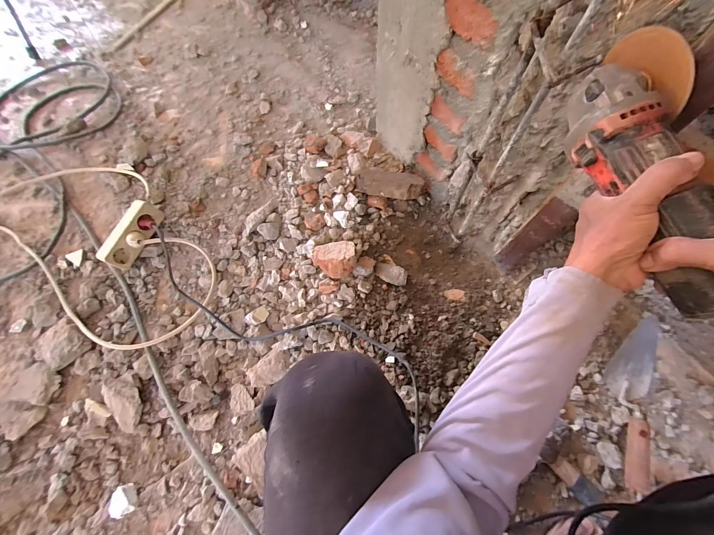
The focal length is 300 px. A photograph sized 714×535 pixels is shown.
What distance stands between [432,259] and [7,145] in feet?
3.888

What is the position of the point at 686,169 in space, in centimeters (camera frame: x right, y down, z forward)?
(25.7, -7.7, 23.4)

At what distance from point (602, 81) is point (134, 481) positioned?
0.911 meters

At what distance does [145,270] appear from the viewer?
0.703 m

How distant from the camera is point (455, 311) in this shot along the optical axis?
0.644 m

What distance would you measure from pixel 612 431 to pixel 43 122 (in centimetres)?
159.5

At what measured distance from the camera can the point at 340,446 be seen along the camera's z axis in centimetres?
23.5

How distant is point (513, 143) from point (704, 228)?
24.1 cm

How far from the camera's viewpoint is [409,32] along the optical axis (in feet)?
1.667

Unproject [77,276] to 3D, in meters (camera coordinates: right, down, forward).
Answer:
(-0.654, 0.022, 0.705)

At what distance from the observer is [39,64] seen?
3.209 feet

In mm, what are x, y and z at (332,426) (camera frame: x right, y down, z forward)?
(-19, 125, 237)

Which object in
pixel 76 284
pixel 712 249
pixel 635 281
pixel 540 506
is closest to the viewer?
pixel 712 249

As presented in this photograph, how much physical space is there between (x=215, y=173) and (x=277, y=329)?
461 millimetres

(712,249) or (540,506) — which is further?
(540,506)

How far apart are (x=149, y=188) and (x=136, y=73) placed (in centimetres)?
49.2

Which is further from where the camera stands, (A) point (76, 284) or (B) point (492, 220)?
(A) point (76, 284)

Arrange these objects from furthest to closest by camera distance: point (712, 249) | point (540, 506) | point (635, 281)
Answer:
point (540, 506), point (635, 281), point (712, 249)

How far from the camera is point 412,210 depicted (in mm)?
741

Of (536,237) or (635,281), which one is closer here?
(635,281)

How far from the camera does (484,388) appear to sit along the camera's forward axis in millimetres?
280

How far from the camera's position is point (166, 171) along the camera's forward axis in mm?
798

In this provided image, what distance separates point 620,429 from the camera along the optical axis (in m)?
0.561
